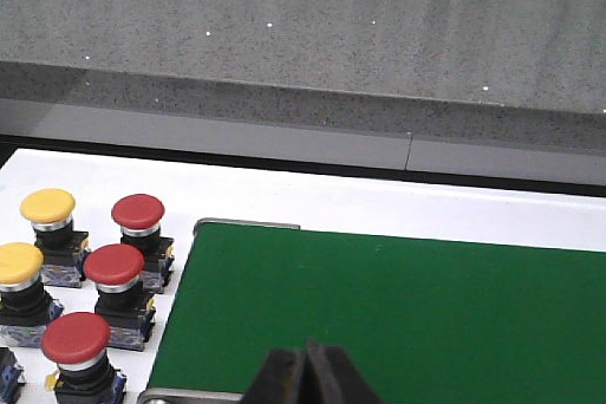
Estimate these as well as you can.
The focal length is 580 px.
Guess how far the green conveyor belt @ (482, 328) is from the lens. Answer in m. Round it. Approx. 0.37m
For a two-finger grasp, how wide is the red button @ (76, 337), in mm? Approx. 37mm
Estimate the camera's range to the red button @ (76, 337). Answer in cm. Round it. Approx. 34cm
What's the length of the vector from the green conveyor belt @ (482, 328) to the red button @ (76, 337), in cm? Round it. Approx. 25cm
